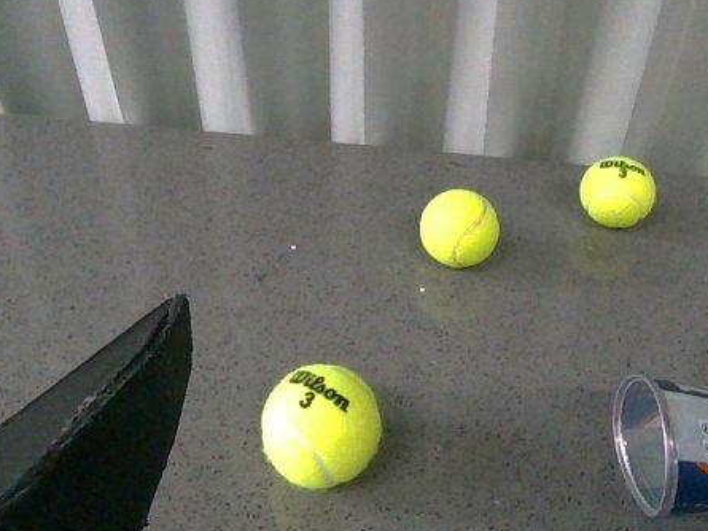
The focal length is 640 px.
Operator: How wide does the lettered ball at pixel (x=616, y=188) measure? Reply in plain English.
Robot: 67 millimetres
